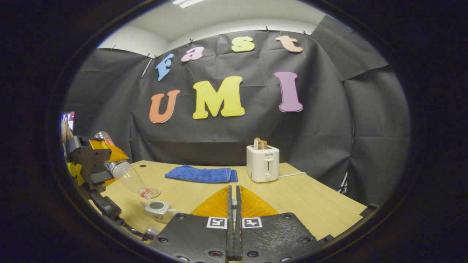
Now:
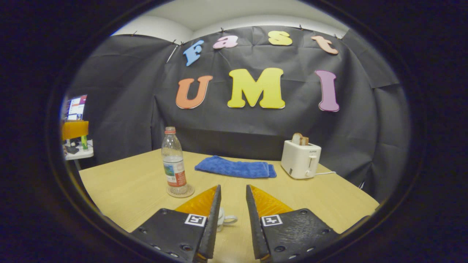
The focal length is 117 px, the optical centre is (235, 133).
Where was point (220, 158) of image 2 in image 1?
[188, 167]
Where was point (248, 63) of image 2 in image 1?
[210, 74]
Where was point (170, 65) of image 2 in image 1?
[144, 80]
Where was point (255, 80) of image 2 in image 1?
[216, 90]
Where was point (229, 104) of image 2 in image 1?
[194, 116]
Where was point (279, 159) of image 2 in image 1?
[245, 164]
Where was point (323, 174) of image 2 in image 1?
[290, 175]
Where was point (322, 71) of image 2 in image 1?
[282, 72]
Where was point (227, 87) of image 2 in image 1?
[192, 100]
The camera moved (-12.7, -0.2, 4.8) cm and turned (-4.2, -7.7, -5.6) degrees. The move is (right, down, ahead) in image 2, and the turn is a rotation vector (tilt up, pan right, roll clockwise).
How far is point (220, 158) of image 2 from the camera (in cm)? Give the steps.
Match in image 1: (188, 167)
Lens distortion: too large to triangulate
Estimated depth ≈ 64.5 cm
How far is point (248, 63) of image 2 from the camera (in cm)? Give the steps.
Match in image 1: (210, 74)
Lens distortion: too large to triangulate
Estimated depth ≈ 71.5 cm
